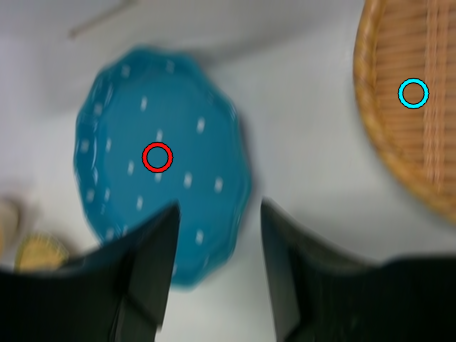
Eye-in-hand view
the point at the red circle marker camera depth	9.5 in
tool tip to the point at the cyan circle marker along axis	1.4 in
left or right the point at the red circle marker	left
